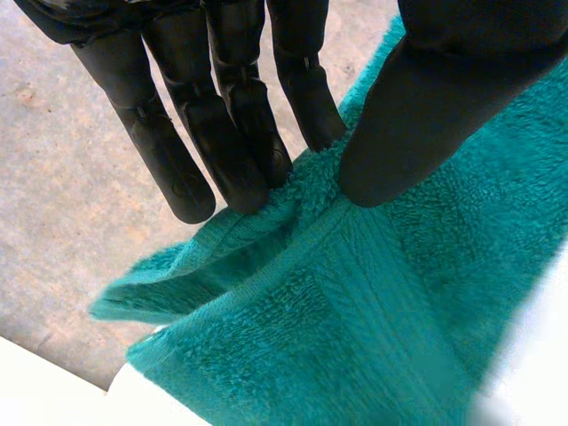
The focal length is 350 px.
Is point 32,157 farther from the camera than point 90,358, or is it the other way around? Answer in JSON.
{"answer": "point 90,358"}
How far away does point 52,237 sit from the point where this was shot in cm? Answer in JSON.
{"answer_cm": 56.7}
depth of point 159,208
Give it in cm. Answer in JSON.
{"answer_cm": 62.4}
How much is the distance from point 52,237 to point 90,358 in cm? Answer in JSON.
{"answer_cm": 23.4}
